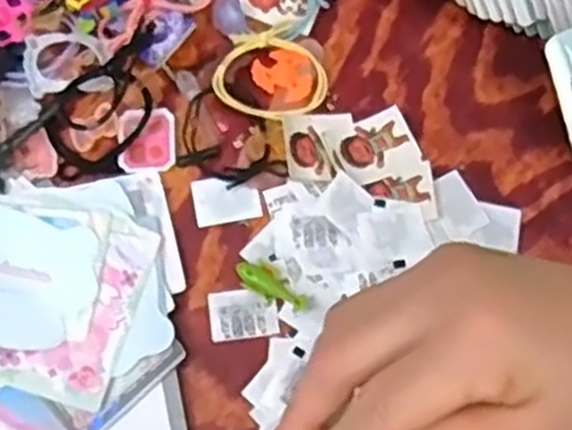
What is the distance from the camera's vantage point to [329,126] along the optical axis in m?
0.407

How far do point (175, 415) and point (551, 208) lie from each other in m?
0.209

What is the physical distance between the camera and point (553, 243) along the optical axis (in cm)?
40.0

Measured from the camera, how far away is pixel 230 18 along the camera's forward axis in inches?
16.35

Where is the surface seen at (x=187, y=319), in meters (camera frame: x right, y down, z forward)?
(-0.047, 0.050, 0.389)

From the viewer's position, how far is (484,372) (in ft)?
0.817

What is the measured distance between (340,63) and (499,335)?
208mm

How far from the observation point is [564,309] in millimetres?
247

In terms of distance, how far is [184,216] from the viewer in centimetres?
40.1

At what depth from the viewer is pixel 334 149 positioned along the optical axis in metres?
0.402

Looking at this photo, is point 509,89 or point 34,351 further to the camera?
point 509,89

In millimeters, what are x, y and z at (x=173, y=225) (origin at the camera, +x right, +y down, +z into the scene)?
(-55, 5, 394)

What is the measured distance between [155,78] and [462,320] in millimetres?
223

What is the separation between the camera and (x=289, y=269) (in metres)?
0.394

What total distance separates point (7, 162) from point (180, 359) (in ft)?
0.428

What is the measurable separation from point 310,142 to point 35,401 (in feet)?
0.582

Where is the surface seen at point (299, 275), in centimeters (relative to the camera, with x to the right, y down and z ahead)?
(0.6, 2.9, 39.3)

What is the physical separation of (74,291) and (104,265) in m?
0.018

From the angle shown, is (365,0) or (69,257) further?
(365,0)

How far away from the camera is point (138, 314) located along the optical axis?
378mm
